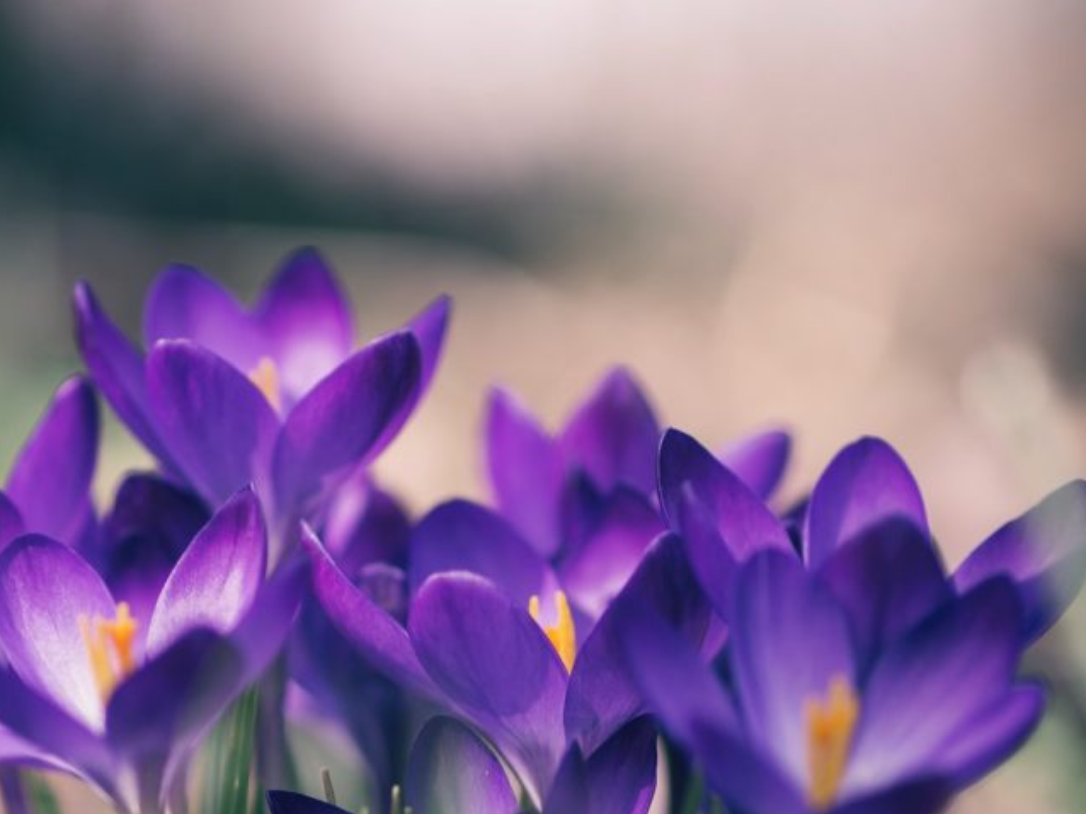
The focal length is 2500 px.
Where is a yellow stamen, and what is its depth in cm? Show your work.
Location: (829, 739)
Endpoints: (819, 811), (841, 673)
Apparent span = sqrt((841 - 819)**2 + (811 - 673)**2) = 140 px
True span ~ 1.4 cm
Distance = focal length * true span / apparent span = 2500 * 1.4 / 140 = 25.0 cm
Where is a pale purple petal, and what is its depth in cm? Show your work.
Location: (213, 574)
Endpoints: (154, 654), (259, 501)
Apparent span = sqrt((259 - 154)**2 + (654 - 501)**2) = 186 px
True span ~ 2.0 cm
Distance = focal length * true span / apparent span = 2500 * 2.0 / 186 = 26.9 cm
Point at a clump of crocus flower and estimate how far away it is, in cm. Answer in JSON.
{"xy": [441, 649], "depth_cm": 26.3}
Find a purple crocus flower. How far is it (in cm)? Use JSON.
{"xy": [108, 663], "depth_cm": 27.2}
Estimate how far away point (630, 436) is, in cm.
32.2
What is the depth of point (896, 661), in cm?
24.7
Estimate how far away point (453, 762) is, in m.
0.272
